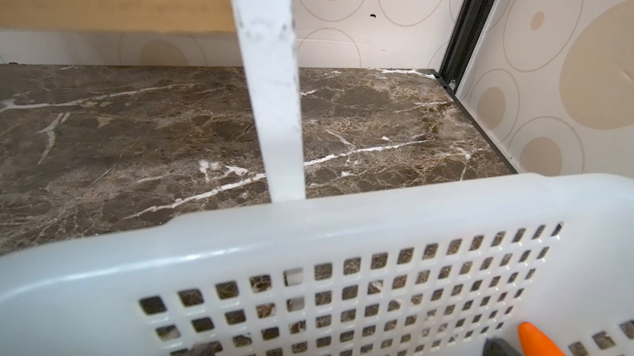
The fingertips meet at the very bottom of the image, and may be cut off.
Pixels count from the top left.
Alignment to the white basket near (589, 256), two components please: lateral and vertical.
right: 11.4 centimetres and up: 0.7 centimetres
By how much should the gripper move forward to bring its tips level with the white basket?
~4.1 centimetres
